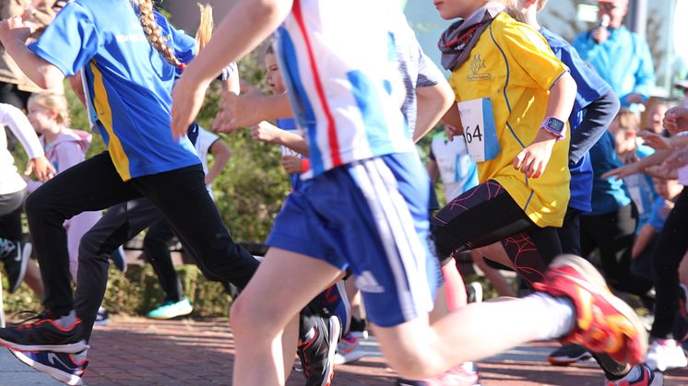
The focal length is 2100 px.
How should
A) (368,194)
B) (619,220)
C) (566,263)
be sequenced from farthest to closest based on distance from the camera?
(619,220) > (566,263) > (368,194)

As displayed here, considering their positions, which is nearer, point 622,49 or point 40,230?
point 40,230

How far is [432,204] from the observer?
37.4 ft

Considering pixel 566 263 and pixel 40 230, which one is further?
pixel 40 230

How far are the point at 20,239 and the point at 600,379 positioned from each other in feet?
13.7

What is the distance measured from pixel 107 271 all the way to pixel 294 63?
4.58m

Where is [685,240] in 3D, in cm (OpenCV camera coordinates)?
(178, 25, 1094)

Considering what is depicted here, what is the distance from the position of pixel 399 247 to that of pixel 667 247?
18.5 feet

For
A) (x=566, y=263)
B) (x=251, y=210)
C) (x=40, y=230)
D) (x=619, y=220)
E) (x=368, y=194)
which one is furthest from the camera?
(x=251, y=210)

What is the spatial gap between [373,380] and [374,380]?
63 mm

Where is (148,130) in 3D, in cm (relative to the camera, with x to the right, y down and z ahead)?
(-80, -26, 859)

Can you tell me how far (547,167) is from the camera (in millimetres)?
8758

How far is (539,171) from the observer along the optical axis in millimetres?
7855

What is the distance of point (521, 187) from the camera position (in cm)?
855

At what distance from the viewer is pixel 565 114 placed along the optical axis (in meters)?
8.23

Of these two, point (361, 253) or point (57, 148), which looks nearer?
point (361, 253)

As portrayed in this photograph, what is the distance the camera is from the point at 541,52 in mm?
8453

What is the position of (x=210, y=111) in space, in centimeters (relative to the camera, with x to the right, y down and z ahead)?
(-116, -71, 1827)

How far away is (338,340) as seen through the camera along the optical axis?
9195 mm

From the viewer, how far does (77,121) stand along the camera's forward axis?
675 inches

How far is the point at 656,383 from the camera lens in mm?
9219

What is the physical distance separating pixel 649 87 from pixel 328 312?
7316 mm

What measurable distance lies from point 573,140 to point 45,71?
2420 mm
